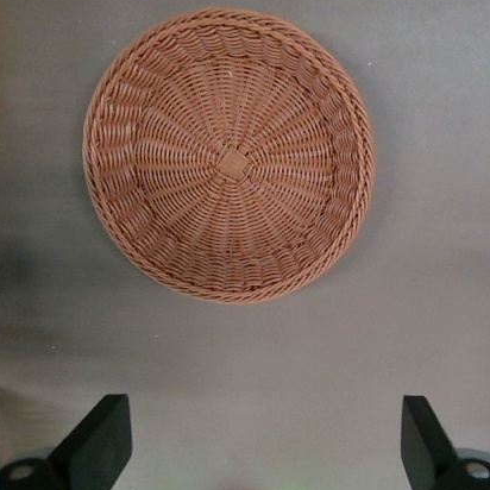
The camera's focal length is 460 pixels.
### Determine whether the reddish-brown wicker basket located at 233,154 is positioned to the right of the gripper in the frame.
no

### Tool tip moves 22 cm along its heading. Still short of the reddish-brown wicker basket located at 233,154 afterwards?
yes

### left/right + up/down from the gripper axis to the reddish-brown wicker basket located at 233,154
6.2 cm left, 10.4 cm up

